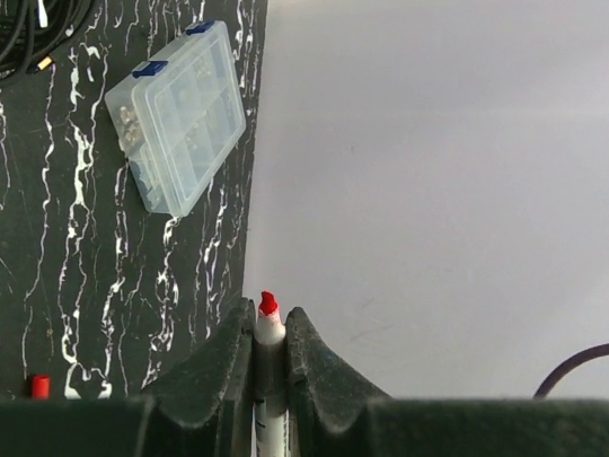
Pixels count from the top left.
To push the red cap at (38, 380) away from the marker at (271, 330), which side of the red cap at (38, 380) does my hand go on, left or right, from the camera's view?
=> right
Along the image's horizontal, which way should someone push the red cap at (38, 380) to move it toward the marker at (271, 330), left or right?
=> right
